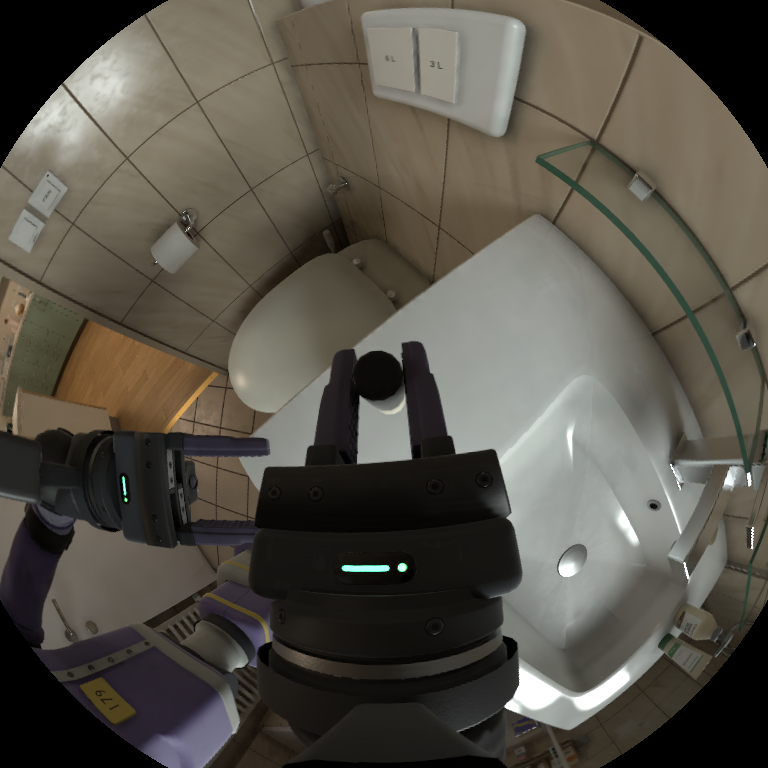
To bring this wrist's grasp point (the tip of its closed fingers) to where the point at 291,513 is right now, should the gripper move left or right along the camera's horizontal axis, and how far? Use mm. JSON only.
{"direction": "left", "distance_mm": 23}

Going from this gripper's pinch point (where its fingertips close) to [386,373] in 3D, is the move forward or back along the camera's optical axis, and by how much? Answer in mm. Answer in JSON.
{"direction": "back", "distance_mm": 27}

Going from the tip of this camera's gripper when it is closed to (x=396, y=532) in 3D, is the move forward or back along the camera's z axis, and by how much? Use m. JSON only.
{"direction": "back", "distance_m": 0.073}

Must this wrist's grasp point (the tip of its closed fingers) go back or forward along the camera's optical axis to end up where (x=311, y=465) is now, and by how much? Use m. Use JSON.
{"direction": "back", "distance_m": 0.049}

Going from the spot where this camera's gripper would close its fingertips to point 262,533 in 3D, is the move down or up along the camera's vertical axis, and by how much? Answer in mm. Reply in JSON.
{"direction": "down", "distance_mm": 53}

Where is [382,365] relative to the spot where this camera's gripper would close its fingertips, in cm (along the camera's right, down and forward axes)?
(0.1, 0.5, -2.6)

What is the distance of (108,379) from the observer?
1.294 m

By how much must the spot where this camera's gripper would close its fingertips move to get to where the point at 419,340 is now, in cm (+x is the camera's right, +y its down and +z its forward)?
(3.6, -2.9, 12.0)

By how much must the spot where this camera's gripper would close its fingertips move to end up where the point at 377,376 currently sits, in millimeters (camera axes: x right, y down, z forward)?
(-1, 10, -26)

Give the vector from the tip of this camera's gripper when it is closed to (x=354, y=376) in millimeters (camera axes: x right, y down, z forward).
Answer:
(-10, 10, -26)

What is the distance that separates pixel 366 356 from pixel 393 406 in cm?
3.9

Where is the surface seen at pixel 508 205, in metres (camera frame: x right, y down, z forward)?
(0.189, -0.271, 0.309)

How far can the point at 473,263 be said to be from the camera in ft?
0.859

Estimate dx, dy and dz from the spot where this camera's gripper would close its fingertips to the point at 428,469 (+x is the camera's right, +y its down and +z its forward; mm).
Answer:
(14, 35, -63)

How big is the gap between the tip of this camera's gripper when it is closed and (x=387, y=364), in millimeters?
27

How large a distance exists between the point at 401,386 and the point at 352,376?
2.0cm

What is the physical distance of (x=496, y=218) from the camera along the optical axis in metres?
0.351

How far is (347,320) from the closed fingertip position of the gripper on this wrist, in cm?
56.9

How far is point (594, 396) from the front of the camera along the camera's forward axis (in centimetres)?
24.5

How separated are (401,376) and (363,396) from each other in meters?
0.017
